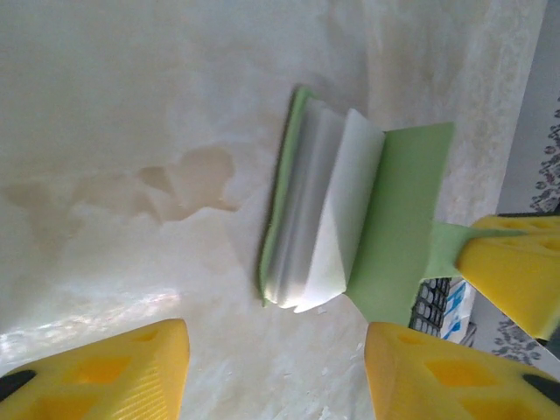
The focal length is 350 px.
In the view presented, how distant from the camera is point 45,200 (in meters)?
0.095

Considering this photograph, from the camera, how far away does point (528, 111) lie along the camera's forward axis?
0.577 meters

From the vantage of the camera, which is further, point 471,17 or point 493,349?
point 493,349

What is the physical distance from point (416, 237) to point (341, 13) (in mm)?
115

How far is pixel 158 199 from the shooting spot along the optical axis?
0.120 metres

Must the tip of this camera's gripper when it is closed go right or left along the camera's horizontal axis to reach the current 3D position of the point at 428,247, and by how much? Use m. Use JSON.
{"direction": "right", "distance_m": 0.062}

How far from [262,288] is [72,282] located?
3.41 inches

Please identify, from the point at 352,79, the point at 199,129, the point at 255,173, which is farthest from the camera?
the point at 352,79

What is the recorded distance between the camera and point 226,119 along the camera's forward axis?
0.437 ft

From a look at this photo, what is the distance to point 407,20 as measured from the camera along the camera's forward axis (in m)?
0.218

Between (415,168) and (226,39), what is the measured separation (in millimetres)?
95

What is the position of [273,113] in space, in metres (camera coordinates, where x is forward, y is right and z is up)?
(0.151, 0.000, 0.044)

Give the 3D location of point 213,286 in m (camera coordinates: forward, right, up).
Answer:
(0.147, -0.026, -0.032)

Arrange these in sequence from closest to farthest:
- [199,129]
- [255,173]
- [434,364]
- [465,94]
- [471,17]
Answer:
[434,364] < [199,129] < [255,173] < [471,17] < [465,94]

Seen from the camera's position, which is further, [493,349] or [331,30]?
[493,349]

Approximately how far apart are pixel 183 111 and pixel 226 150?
2.4 cm

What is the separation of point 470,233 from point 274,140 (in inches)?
3.60

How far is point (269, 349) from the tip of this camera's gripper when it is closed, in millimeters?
101

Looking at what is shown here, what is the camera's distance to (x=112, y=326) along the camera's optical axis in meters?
0.117

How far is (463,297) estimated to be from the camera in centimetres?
50.8

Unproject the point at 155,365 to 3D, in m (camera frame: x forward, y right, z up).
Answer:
(0.070, -0.024, -0.031)

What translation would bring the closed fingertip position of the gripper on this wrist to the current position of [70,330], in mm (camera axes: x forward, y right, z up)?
(14, -65, -3)

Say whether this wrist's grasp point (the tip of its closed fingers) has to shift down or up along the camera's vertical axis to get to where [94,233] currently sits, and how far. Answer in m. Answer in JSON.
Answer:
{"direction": "up", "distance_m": 0.028}

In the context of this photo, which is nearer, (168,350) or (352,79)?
(168,350)

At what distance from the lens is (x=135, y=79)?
10.5 cm

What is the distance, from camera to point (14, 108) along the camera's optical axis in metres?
0.085

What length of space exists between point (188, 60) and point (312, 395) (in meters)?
0.219
